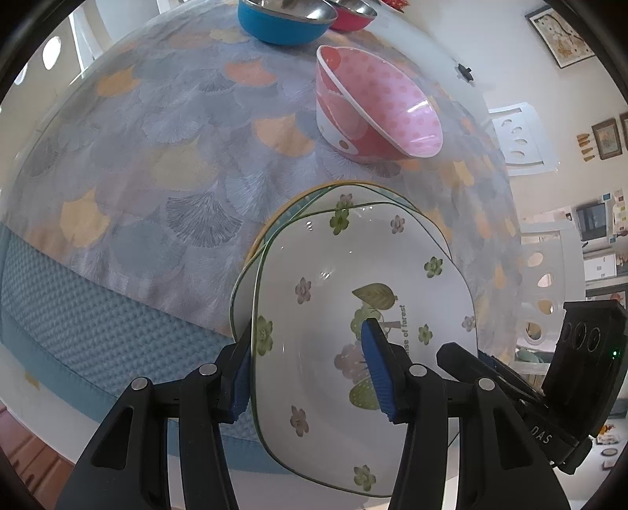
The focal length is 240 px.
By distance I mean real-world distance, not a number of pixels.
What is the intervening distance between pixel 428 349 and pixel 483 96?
944 mm

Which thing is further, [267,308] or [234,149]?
[234,149]

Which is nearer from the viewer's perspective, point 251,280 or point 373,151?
point 251,280

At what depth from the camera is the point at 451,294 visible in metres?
0.137

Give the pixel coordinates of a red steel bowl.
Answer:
(353, 15)

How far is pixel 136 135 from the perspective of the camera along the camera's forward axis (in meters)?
0.137

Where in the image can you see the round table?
(156, 156)

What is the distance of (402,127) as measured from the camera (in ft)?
0.698

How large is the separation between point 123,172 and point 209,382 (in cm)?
16.5

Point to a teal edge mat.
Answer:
(79, 314)

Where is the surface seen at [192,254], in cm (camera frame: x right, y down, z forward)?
(-8.0, -0.5, 14.9)

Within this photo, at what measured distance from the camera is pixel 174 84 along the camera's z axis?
152 mm

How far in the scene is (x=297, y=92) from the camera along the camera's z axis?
20.2 cm

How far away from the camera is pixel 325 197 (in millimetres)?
124

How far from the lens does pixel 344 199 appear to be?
0.128 meters

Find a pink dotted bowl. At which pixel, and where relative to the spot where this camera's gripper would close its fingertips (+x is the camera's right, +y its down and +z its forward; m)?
[376, 114], offset (0.071, -0.196, 0.091)

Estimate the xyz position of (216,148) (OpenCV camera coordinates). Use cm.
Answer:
(-7.4, -8.8, 16.4)

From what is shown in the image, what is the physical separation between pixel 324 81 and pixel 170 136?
0.407 feet

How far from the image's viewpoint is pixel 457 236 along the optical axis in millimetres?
268

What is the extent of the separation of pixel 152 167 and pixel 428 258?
20.3 centimetres

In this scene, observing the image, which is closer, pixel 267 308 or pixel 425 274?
pixel 267 308

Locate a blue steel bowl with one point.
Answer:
(283,19)
